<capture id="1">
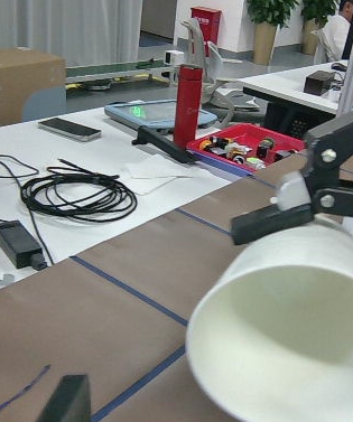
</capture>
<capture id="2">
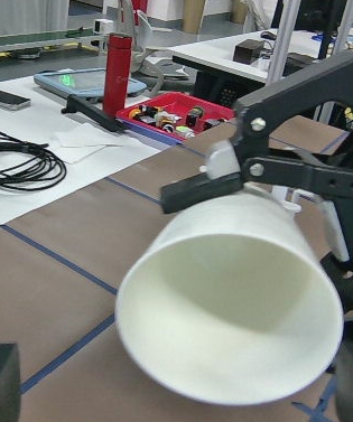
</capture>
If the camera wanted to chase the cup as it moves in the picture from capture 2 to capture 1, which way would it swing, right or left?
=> right
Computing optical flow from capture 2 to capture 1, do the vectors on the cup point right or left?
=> right
